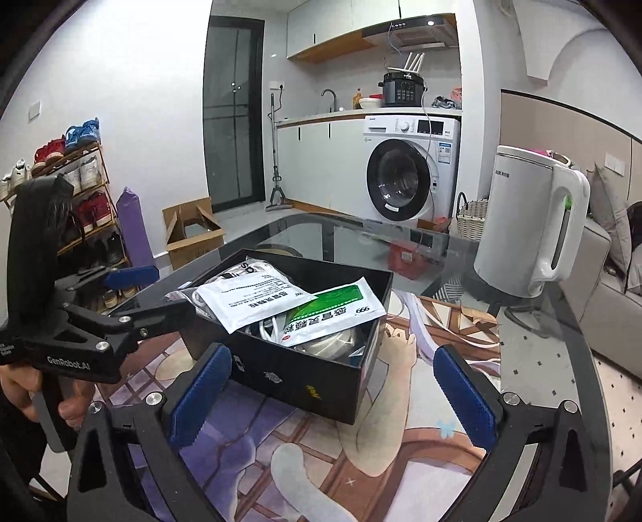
The range offset of the green-and-white sachet at [337, 311] beyond the black box at [304, 373] is 3.4 cm.
The estimated depth of the spot at [305, 332] from the camera is 17.1 cm.
The z-distance from the camera to the printed mat at [401, 461] is 13.6 cm.
The camera is separated from the spot at [421, 335] by 25.2 cm.
